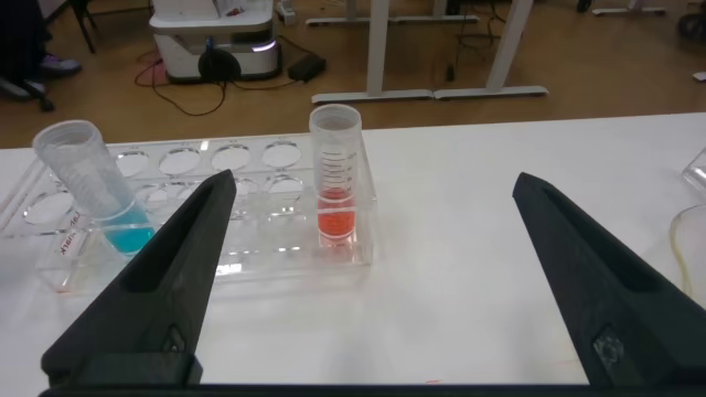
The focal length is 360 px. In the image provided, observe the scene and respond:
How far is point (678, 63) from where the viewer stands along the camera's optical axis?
2.040 meters

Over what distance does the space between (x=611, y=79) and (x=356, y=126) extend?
90.37 inches

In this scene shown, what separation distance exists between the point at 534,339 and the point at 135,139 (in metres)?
1.672

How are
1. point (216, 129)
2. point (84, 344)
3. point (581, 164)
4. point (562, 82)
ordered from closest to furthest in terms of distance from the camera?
point (84, 344) → point (581, 164) → point (216, 129) → point (562, 82)

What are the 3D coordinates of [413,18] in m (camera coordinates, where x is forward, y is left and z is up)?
(2.416, -0.451, 1.221)

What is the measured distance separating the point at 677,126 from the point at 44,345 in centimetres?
62.8

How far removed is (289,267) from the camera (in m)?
0.272

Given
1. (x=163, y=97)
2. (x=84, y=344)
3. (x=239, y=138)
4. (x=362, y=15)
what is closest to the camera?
(x=84, y=344)

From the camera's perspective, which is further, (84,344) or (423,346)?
(423,346)

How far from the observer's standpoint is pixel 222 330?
23.9 cm

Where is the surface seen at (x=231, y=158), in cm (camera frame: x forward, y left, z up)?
(26.4, 8.6, 2.9)

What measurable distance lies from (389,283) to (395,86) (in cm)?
169.6

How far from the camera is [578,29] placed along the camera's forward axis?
2.363 meters

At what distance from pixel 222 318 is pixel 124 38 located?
258.4 centimetres

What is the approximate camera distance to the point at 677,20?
8.079ft

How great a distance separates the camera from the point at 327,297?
0.840 feet

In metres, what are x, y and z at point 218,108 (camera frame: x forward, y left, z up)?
(1.666, 0.600, 0.416)

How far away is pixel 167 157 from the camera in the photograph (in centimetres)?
26.2

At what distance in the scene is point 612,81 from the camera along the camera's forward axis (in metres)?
1.893

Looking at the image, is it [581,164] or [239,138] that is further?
[581,164]

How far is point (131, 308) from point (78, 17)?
2.684m

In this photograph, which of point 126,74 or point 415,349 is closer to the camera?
point 415,349

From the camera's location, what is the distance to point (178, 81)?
1816mm
